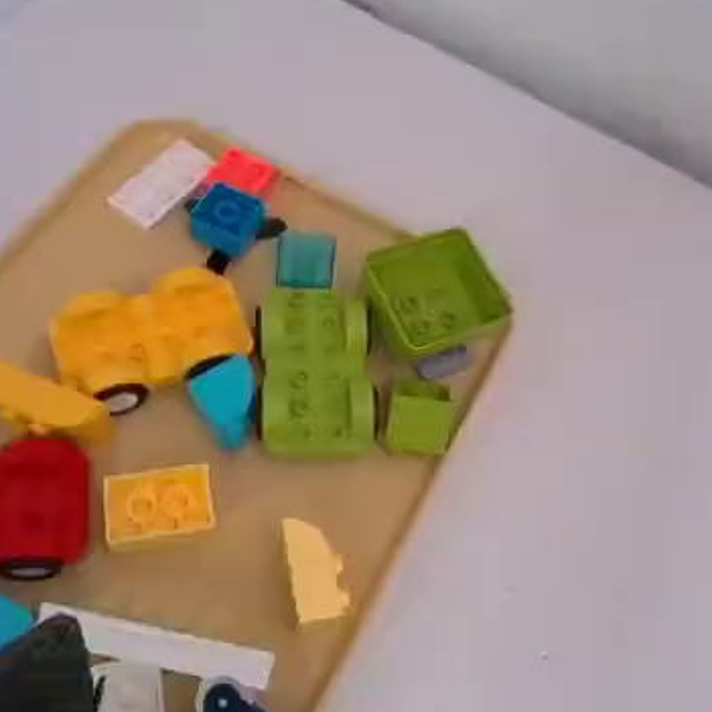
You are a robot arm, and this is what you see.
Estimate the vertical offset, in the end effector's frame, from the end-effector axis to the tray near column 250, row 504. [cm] You'd move 16.4 cm down.
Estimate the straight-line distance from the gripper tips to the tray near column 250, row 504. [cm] Close to 31.5 cm.
